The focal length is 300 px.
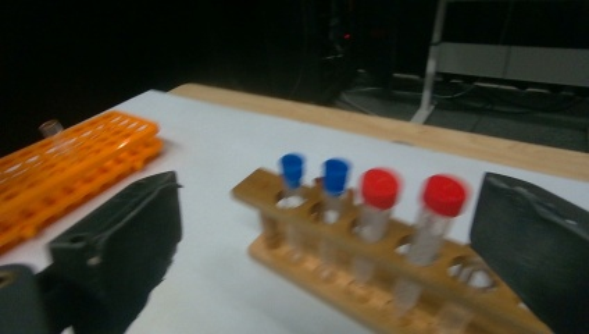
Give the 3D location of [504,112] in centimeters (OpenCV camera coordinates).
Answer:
(115.0, -30.1, 162.5)

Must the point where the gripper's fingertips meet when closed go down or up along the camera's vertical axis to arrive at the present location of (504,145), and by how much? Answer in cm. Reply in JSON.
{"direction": "up", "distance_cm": 3.9}

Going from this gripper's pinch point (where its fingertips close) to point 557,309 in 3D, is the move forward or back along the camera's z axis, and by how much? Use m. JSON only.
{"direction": "back", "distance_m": 0.049}

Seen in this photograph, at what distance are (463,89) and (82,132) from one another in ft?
6.551

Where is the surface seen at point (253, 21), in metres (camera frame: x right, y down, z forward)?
(-0.199, -0.729, 1.501)

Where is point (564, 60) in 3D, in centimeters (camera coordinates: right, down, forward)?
(115.2, -45.4, 127.2)

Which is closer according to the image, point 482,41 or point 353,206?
point 353,206

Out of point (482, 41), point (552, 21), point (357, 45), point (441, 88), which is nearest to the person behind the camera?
point (552, 21)

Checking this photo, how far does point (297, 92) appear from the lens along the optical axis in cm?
166.8

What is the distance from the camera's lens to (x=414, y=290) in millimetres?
189

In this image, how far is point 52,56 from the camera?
965 millimetres

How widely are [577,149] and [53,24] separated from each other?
2.086m

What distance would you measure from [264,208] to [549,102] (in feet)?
6.802

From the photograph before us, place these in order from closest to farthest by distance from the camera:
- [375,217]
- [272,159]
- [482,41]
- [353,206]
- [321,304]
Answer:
[375,217], [353,206], [321,304], [272,159], [482,41]

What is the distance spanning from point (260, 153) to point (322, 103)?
145.2cm

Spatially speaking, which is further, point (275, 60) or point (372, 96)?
point (372, 96)

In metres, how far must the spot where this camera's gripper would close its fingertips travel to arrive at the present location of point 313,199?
0.102

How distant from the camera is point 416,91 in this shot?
1943 millimetres

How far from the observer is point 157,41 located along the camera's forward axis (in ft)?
4.413

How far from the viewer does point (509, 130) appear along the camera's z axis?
1.491 metres

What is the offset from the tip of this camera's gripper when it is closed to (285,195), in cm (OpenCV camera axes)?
(-1.4, 1.1, 9.5)

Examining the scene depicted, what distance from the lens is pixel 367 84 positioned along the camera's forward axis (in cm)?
210.0

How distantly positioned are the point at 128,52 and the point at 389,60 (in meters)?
1.253

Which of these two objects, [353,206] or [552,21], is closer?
[353,206]

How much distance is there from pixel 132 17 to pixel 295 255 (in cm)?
134.4

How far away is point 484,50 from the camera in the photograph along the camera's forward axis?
55.26 inches

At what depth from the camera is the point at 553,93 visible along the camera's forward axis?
5.578 ft
